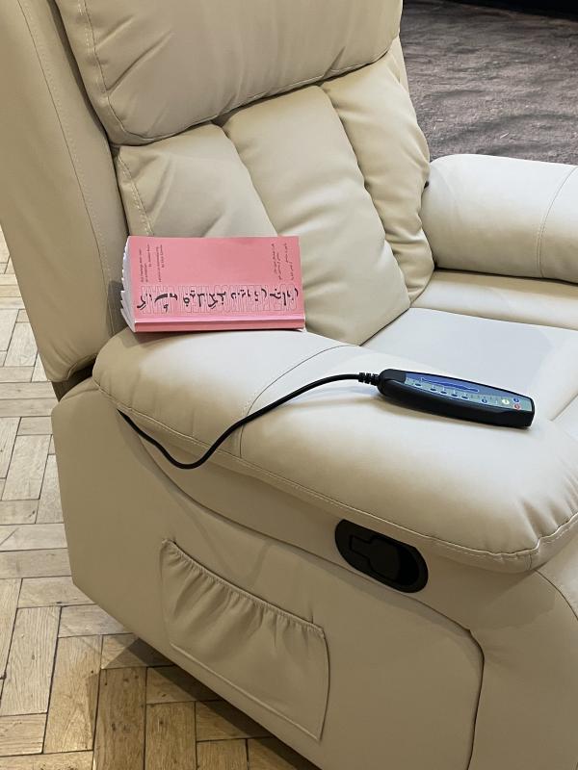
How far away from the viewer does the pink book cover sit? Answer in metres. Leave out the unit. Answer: 1.46
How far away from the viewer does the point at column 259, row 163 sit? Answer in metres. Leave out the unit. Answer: 1.64
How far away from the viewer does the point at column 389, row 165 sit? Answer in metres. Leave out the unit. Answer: 1.81
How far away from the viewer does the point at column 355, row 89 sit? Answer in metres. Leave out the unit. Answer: 1.80
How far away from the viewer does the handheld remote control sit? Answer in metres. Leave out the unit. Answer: 1.30
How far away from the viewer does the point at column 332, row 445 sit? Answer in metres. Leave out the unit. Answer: 1.29
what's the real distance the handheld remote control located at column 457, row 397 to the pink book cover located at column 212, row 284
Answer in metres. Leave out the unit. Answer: 0.31
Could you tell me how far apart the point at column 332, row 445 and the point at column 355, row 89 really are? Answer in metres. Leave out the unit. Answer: 0.68
